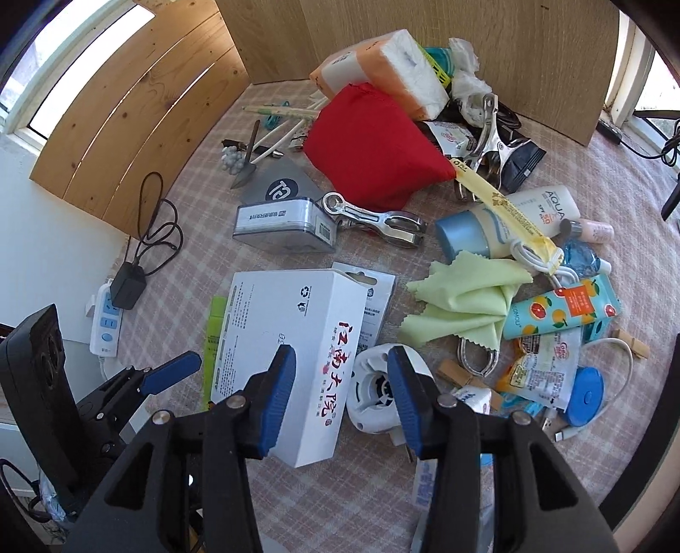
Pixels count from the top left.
Seen from the camera, the white round fan seen at (378, 391) lies at a depth of 15.5 cm.
The distance of point (452, 251) from the white round fan seen at (378, 391) is about 10.9 cm.
From where the picture was taken, point (452, 251) is about 17.4 cm away.
Point (283, 187) lies at roughly 26.3 cm from the camera.
The 3D distance between point (220, 130) and point (283, 187) comes to 23.6 cm.
